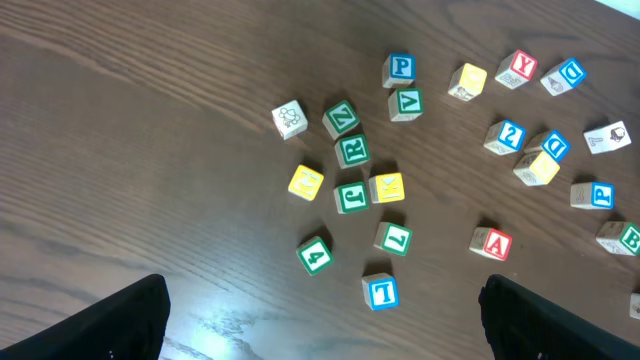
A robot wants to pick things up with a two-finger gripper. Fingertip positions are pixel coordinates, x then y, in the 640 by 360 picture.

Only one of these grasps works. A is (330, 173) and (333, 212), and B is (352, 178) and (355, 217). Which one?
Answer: B

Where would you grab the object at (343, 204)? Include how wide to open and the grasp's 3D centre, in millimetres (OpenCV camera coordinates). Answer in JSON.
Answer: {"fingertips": [[343, 178], [352, 218]], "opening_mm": 47, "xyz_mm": [30, 21, 377]}

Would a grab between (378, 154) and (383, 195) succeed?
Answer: No

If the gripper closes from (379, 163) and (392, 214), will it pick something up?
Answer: Yes

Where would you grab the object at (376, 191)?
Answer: [[383, 168], [387, 210]]

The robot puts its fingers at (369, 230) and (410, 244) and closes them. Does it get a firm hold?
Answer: Yes

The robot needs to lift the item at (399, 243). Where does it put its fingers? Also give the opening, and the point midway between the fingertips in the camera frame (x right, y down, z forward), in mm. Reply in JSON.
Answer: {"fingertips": [[383, 260], [396, 214]], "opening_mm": 55, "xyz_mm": [78, 67, 378]}

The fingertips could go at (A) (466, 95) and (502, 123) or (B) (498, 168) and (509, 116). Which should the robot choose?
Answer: B

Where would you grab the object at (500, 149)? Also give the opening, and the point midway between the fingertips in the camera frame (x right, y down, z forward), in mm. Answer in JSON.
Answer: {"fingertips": [[480, 126], [516, 154]], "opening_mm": 58, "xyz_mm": [222, -50, 407]}

